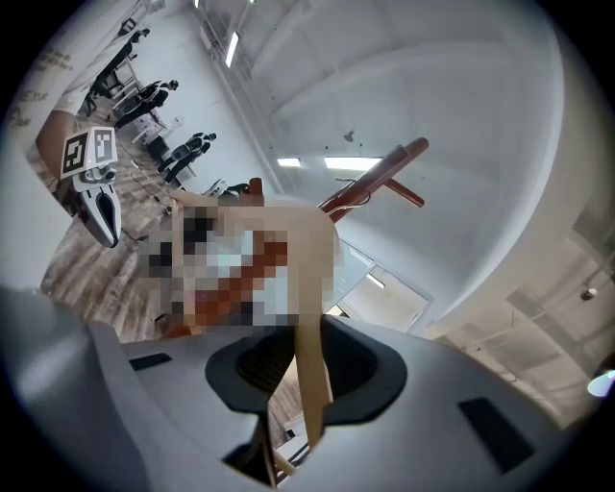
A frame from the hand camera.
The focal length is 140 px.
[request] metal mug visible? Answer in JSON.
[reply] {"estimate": false}
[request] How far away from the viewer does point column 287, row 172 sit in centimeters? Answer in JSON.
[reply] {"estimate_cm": 474}
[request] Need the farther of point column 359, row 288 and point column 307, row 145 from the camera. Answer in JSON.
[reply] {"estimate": "point column 359, row 288"}
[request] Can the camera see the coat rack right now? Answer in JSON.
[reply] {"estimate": true}
